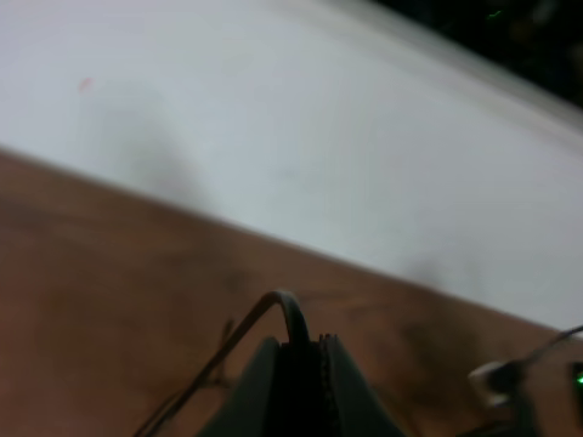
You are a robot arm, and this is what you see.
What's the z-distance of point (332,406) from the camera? roughly 6.7 centimeters
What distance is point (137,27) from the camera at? roughly 42.4 centimeters
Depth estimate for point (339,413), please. roughly 6.2 centimeters
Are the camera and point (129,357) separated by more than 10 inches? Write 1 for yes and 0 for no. 1
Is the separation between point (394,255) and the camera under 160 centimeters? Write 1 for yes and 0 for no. 1
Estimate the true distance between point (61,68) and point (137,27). roughly 12.0 centimeters
